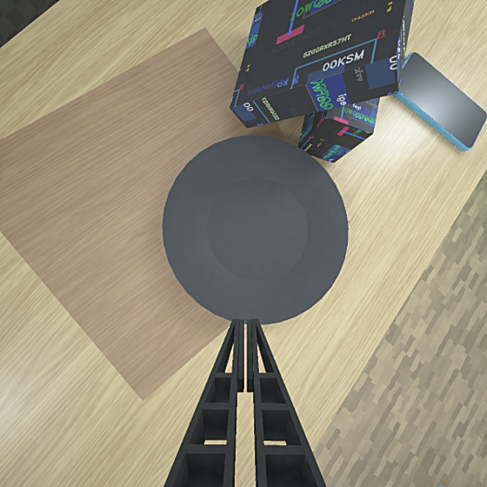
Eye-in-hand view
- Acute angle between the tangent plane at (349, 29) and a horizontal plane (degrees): 46 degrees
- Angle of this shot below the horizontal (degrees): 79 degrees
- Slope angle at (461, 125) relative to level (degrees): 0 degrees
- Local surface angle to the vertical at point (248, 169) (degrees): 68 degrees
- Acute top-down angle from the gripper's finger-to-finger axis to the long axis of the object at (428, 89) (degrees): 33 degrees
